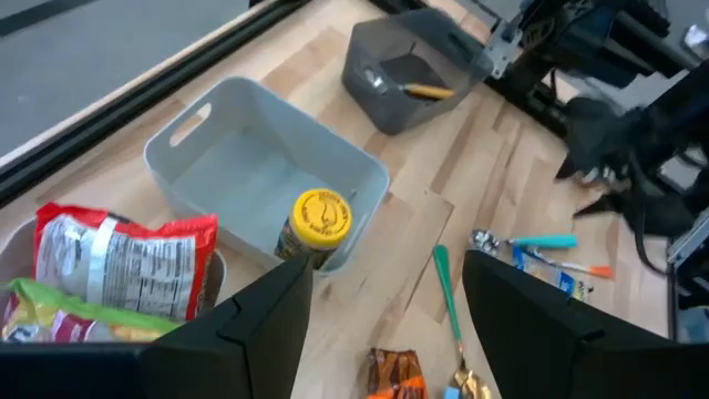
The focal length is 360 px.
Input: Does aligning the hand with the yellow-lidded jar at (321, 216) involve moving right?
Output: no
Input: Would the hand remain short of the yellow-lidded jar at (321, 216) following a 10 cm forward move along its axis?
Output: yes
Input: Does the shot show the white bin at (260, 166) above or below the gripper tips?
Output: above
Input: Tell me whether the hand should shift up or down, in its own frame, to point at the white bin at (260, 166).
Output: down
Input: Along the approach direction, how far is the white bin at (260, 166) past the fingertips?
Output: approximately 0.300 m
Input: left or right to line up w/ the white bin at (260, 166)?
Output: left
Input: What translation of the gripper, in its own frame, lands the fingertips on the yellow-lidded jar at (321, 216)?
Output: left by 0.039 m, down by 0.052 m, forward by 0.166 m
